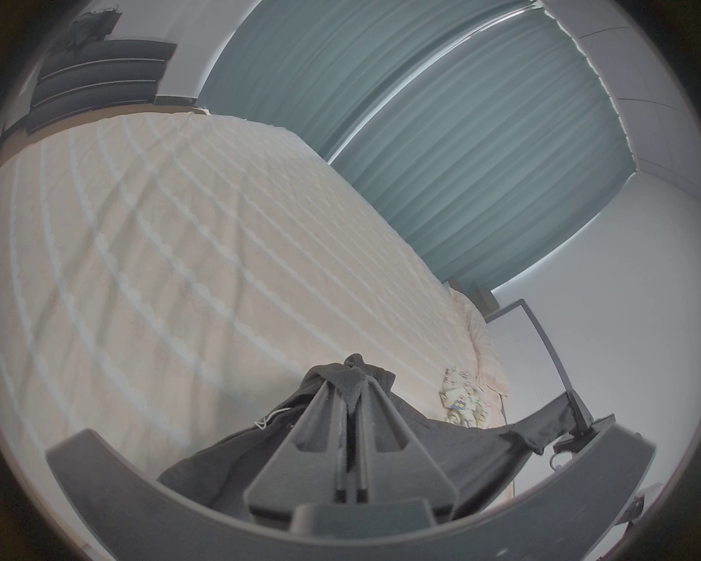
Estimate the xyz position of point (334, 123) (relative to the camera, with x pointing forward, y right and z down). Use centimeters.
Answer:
(110.5, -10.5, -111.4)

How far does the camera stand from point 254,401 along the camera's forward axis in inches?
7.56

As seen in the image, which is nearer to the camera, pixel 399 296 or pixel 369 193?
pixel 399 296

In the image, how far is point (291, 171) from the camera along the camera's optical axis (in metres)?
0.609

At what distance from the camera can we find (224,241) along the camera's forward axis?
0.284 m

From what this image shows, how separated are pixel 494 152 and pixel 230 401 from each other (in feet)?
5.720

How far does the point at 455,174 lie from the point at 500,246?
72.2 cm

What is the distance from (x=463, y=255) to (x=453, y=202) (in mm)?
468

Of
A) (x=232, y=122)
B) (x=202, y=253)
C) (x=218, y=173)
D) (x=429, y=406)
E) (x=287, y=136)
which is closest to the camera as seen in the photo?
(x=202, y=253)

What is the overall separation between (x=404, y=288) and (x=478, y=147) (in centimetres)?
119.7

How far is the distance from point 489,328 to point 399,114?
1.712 m

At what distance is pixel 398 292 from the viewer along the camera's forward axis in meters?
0.660

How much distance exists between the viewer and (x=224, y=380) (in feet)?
0.599

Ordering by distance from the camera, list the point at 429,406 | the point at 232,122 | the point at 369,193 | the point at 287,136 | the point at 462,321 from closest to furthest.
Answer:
the point at 429,406 < the point at 232,122 < the point at 287,136 < the point at 462,321 < the point at 369,193

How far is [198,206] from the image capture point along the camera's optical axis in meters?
0.274

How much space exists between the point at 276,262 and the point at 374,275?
1.078 feet

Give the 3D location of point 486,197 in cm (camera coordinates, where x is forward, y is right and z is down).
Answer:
(115.5, 102.3, -61.6)

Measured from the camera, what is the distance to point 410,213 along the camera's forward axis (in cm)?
137.7

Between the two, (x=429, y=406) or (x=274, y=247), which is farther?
(x=429, y=406)

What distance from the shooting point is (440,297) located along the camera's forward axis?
3.310 feet

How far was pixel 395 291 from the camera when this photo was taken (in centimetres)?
64.1

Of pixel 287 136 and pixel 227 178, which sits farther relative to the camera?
pixel 287 136

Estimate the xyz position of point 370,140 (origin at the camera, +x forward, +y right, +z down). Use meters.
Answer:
(1.140, 0.147, -0.981)
